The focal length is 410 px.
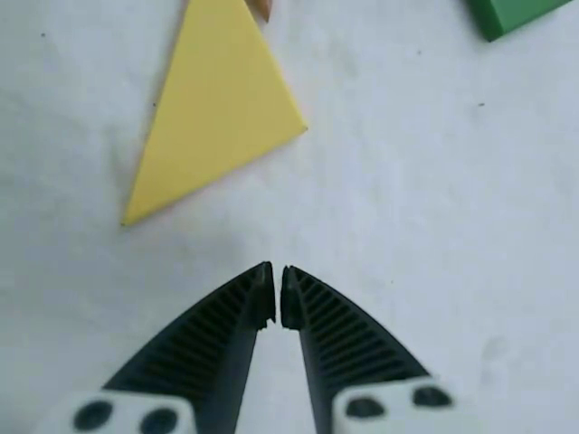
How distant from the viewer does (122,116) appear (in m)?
0.147

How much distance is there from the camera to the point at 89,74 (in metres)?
0.144

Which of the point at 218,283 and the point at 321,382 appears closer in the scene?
the point at 321,382

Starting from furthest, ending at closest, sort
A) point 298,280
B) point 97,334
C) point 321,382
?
point 97,334 > point 298,280 > point 321,382

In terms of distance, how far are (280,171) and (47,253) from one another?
0.291 ft

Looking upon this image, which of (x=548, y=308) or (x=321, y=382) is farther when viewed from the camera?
(x=548, y=308)

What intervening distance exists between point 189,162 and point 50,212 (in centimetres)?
5.2

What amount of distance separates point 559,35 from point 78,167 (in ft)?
0.640

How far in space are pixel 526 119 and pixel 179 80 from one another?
13.8 centimetres

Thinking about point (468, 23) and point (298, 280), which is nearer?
point (298, 280)

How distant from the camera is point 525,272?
0.572 feet

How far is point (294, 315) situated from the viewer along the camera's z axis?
11.6 centimetres

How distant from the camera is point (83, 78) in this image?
0.144 metres

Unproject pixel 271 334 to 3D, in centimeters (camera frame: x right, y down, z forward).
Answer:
(-0.5, 5.0, 16.4)

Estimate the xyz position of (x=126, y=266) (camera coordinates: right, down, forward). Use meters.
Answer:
(-0.058, 0.020, 0.151)

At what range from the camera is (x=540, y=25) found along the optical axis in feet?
0.542

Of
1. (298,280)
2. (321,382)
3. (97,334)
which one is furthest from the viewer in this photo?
(97,334)

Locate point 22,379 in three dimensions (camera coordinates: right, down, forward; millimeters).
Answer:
(-95, 61, 148)

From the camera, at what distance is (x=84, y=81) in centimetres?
14.4

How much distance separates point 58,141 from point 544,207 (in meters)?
0.191

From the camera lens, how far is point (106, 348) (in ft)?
0.495

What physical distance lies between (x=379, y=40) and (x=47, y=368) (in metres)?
0.172

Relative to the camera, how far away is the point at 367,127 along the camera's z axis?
0.159m
